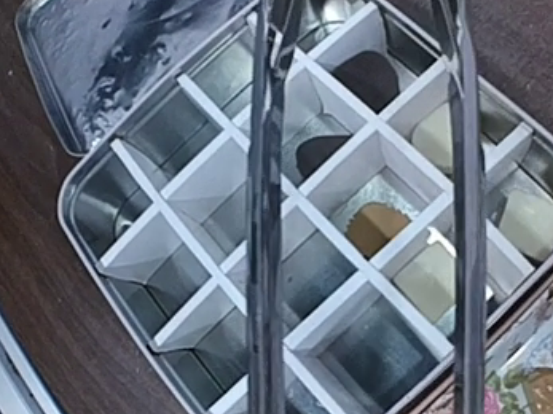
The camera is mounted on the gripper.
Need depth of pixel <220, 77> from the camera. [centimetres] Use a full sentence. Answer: Along the camera's viewing axis, pixel <220, 77> is 26.4cm out.
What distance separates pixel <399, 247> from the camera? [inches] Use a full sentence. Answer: The camera is separated from pixel <399, 247> by 8.0in.
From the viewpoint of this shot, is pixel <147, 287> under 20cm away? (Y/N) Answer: N
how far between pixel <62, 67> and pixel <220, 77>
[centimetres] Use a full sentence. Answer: The Euclidean distance from pixel <62, 67> to pixel <220, 77> measures 15.4cm.
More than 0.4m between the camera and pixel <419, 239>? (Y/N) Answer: N
